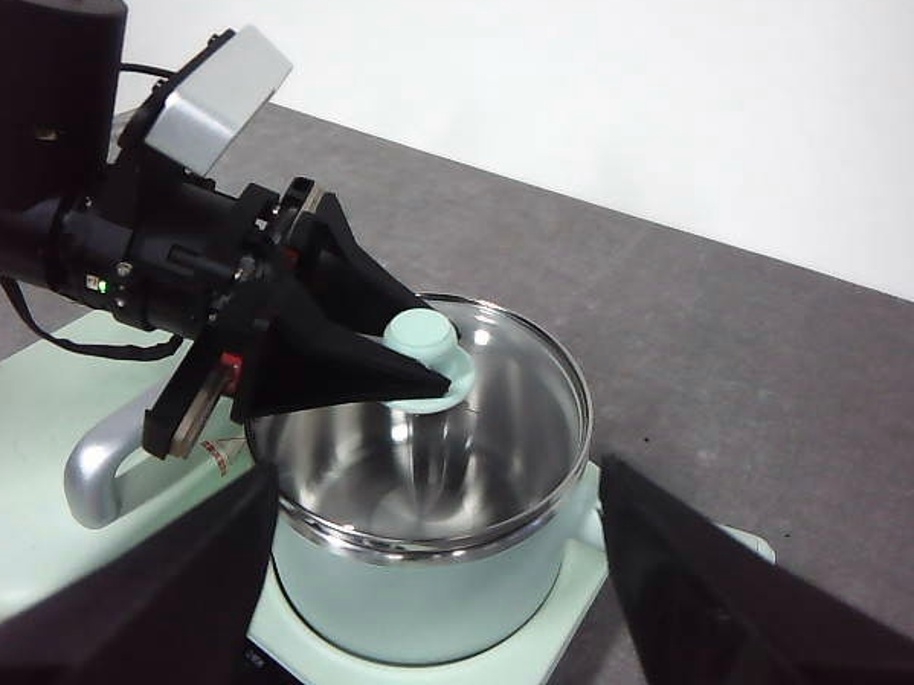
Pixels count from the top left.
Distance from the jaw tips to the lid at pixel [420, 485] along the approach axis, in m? 0.202
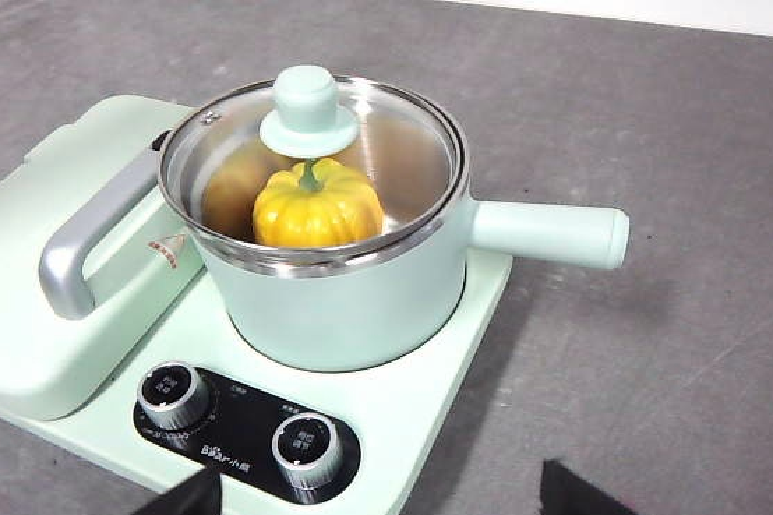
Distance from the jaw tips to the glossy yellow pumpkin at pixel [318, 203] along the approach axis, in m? 0.268
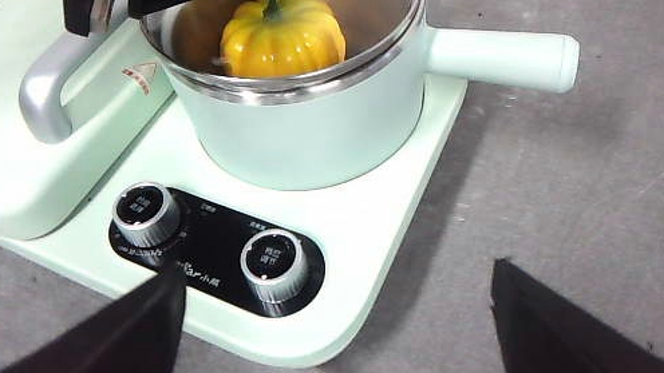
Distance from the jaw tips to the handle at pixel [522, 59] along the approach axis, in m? 0.210
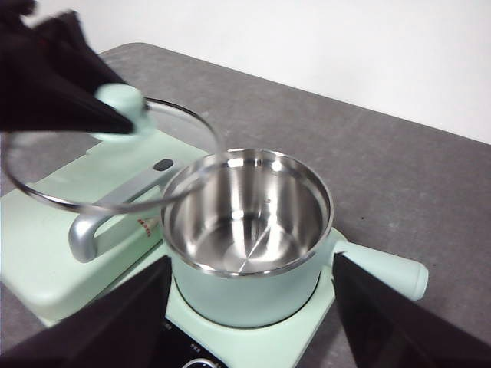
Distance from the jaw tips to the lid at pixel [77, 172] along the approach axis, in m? 0.297
